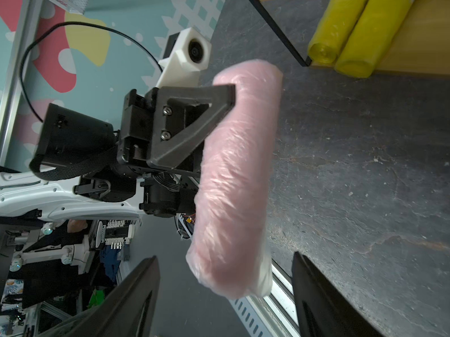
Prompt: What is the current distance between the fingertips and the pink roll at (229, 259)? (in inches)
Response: I estimate 0.5 in.

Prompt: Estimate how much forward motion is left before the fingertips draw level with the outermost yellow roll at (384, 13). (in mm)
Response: Roughly 240 mm ahead of the tips.

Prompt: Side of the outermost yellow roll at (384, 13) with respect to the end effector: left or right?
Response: For the outermost yellow roll at (384, 13), it's right.

